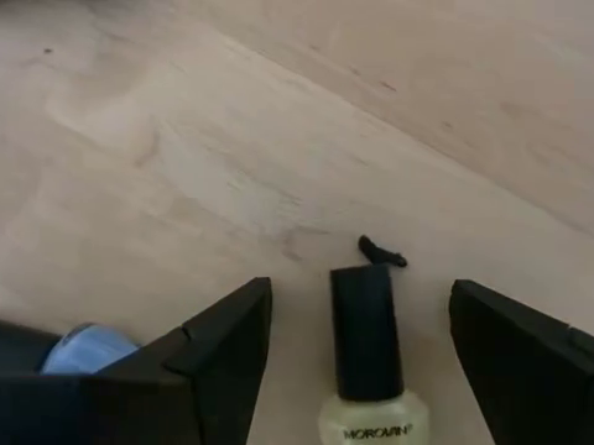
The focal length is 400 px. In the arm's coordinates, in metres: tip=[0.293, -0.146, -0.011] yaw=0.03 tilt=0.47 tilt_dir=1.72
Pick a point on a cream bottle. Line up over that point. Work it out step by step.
Cream bottle: at (369, 371)
Going straight down, the gripper lands at: (357, 290)
Error right in the picture ≈ 0.001 m
Error up in the picture ≈ -0.018 m
Picture right, in the arm's axes = (cos(yaw), sin(yaw)) = (cos(0.03), sin(0.03)) = (1.000, 0.030)
Picture up, in the arm's axes = (-sin(yaw), cos(yaw)) = (-0.030, 1.000)
Move = error right * picture right + error up * picture up = 0.001 * (1.000, 0.030) + (-0.018) * (-0.030, 1.000) = (0.002, -0.018) m
Goal = tip + move = (0.293, -0.146) + (0.002, -0.018) = (0.295, -0.164) m
Length of the move = sqrt(0.002^2 + (-0.018)^2) = 0.018 m
Lined up before moving (within 0.02 m)? 0.018 < 0.02, so yes
